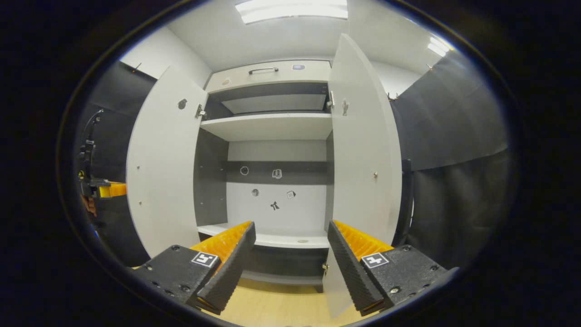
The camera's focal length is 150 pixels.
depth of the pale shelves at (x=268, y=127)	0.50 m
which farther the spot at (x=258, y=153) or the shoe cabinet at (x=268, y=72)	The spot at (x=258, y=153)
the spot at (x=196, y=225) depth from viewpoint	0.42 m
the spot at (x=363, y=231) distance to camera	0.18 m
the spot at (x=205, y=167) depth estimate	0.52 m
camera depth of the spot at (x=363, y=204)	0.19 m
